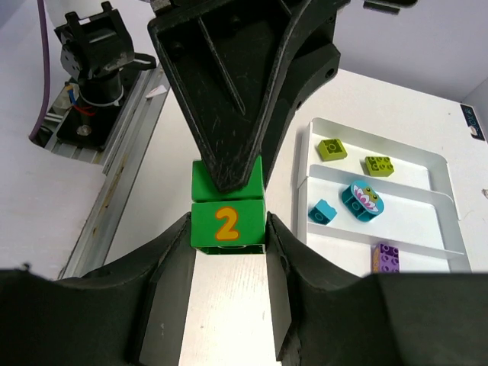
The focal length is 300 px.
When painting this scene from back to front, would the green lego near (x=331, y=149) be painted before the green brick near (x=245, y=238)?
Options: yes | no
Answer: yes
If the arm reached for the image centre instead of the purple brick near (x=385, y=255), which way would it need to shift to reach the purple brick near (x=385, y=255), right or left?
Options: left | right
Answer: right
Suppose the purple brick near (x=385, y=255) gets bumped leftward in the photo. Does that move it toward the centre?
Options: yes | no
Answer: yes
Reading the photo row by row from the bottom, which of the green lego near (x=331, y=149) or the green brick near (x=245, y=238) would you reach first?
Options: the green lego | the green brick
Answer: the green brick
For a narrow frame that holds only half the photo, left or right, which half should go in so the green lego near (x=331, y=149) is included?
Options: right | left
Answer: right
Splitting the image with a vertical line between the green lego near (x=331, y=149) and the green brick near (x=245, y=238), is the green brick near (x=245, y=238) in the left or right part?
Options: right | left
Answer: left
